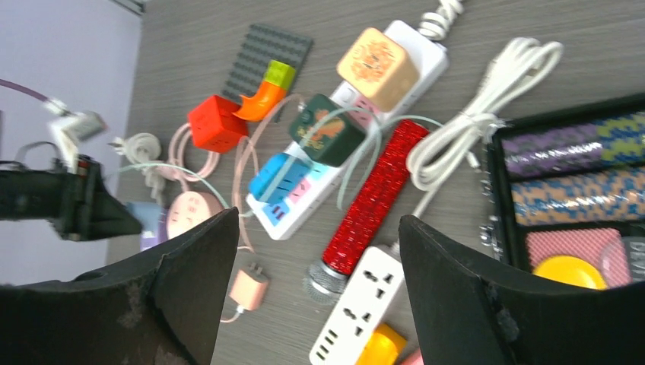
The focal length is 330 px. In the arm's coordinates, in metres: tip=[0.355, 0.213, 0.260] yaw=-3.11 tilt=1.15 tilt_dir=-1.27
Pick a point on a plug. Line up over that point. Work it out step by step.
Plug: pixel (252, 281)
Going straight down, the gripper lands at: (435, 235)
Gap right in the image ≈ -0.237 m
Gap up in the image ≈ -0.059 m
Image right, in the arm's axes = (cos(yaw), sin(yaw)) = (cos(-3.11), sin(-3.11)) = (-1.000, -0.032)
Image up, in the arm's axes = (-sin(yaw), cos(yaw)) = (0.032, -1.000)
Move = gap right * image right + gap up * image up = -0.237 * (-1.000, -0.032) + (-0.059) * (0.032, -1.000) = (0.235, 0.067) m
Goal = tip + move = (0.355, 0.213) + (0.235, 0.067) = (0.590, 0.280) m
Length of the move = sqrt(0.235^2 + 0.067^2) = 0.244 m
Lined up before the move (within 0.02 m)? 0.244 >= 0.02, so no
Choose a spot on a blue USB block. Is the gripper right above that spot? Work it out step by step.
Blue USB block: pixel (299, 170)
Going straight down, the gripper lands at: (435, 235)
Gap right in the image ≈ -0.142 m
Gap up in the image ≈ 0.078 m
Image right, in the arm's axes = (cos(yaw), sin(yaw)) = (cos(-3.11), sin(-3.11)) = (-1.000, -0.032)
Image up, in the arm's axes = (-sin(yaw), cos(yaw)) = (0.032, -1.000)
Move = gap right * image right + gap up * image up = -0.142 * (-1.000, -0.032) + 0.078 * (0.032, -1.000) = (0.144, -0.073) m
Goal = tip + move = (0.355, 0.213) + (0.144, -0.073) = (0.499, 0.140) m
Length of the move = sqrt(0.144^2 + (-0.073)^2) = 0.161 m
Lined up (within 0.02 m)? 0.161 >= 0.02, so no
